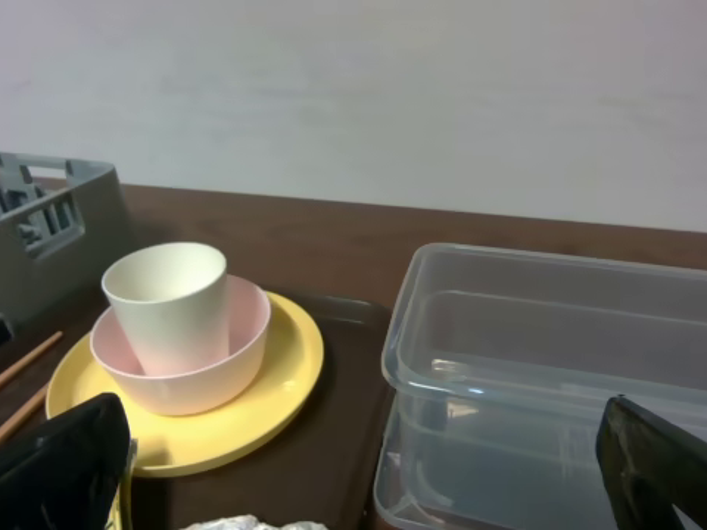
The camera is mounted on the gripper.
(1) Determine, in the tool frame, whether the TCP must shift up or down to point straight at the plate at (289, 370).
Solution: down
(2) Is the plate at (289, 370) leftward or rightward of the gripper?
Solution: left
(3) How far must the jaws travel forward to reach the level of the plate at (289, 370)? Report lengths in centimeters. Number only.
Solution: 20.9
